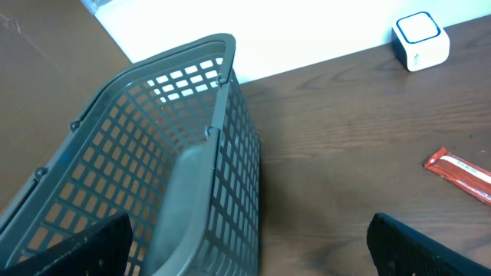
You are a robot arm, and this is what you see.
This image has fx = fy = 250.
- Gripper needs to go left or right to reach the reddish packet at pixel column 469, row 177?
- Right.
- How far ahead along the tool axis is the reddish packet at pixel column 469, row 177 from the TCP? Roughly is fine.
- About 25 centimeters.
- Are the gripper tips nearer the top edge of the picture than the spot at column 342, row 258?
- Yes.
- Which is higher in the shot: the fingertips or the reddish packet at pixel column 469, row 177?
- The reddish packet at pixel column 469, row 177.
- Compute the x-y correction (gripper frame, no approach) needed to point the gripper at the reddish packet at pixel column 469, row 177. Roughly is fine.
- Right by 34 centimeters; down by 15 centimeters.
